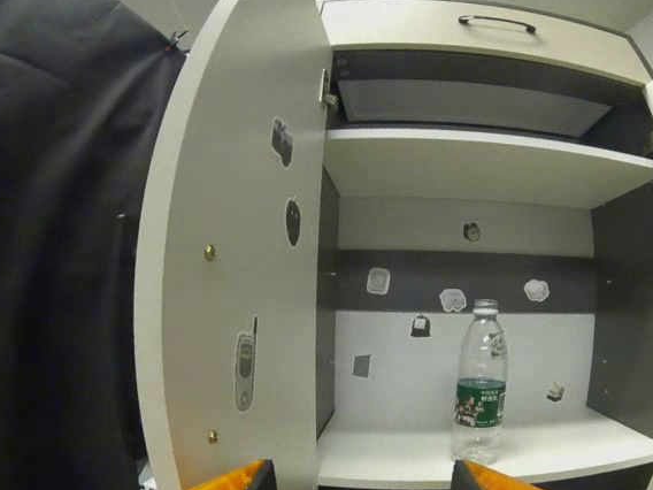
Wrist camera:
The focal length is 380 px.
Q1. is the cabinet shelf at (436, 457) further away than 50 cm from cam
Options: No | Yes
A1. No

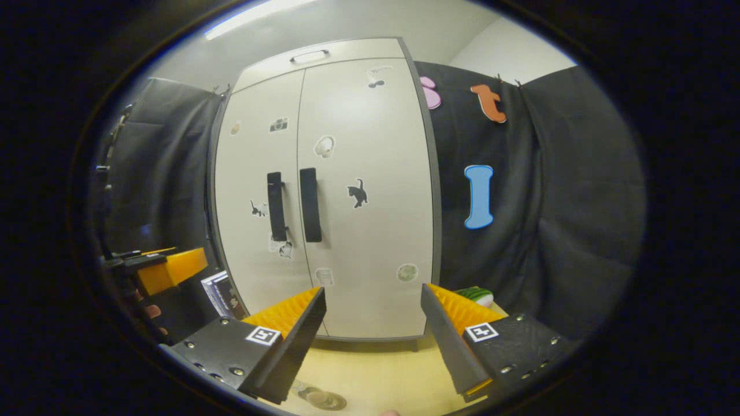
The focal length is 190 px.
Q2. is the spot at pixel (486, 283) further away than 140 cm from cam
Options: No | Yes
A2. No

